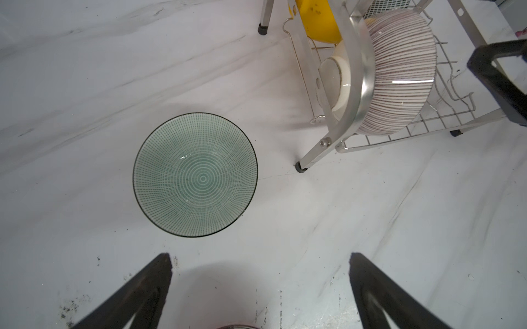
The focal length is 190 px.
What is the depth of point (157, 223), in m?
0.157
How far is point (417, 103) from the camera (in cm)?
15.5
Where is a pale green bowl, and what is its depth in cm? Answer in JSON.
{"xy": [195, 174], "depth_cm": 21.8}
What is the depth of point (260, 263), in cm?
21.8
